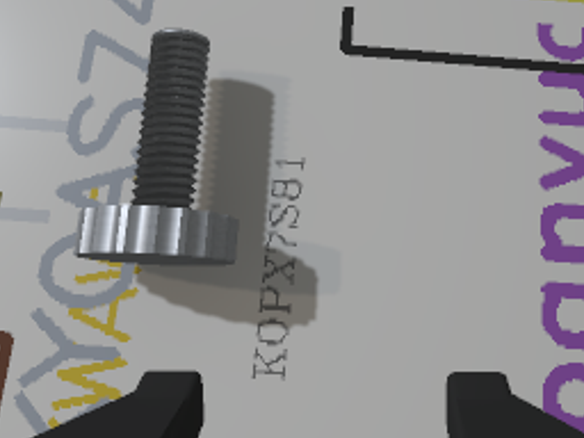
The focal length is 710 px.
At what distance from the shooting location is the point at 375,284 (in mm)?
200

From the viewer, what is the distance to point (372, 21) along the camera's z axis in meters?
0.210

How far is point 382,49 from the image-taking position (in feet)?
0.684

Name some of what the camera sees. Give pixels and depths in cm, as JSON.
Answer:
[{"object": "bolt", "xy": [165, 172], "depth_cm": 18.0}]

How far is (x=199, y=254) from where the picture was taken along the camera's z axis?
0.169m

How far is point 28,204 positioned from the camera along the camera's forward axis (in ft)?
0.676

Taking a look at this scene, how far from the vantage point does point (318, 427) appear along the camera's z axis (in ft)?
0.641
